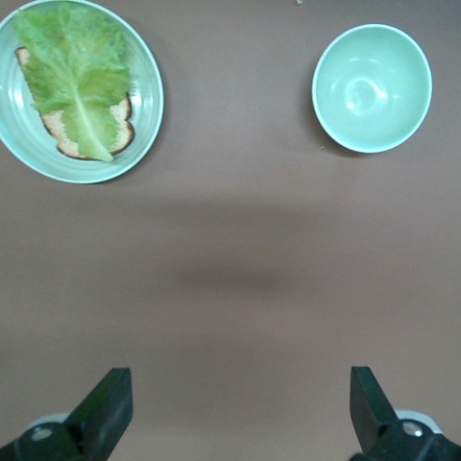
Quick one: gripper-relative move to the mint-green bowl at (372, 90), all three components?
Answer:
Right: 13.7 cm, up: 20.8 cm, forward: 29.6 cm
